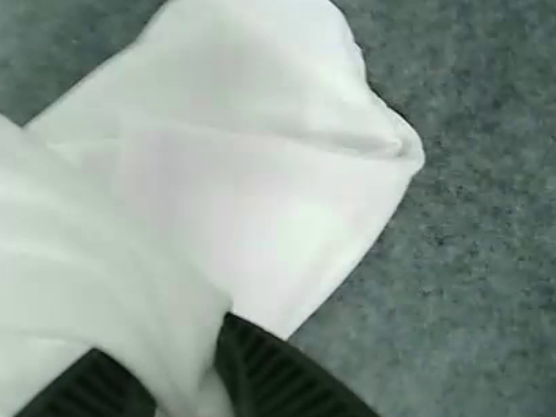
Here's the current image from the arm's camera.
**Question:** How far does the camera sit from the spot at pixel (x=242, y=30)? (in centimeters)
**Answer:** 22.0 cm

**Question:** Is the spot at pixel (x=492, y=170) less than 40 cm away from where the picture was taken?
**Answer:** yes

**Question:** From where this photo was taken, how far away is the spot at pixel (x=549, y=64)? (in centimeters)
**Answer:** 24.3 cm

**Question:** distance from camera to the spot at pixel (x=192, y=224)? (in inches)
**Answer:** 9.0 in

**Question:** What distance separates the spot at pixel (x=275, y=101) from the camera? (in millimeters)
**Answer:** 224 mm

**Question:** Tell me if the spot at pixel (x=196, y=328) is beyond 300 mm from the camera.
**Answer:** no

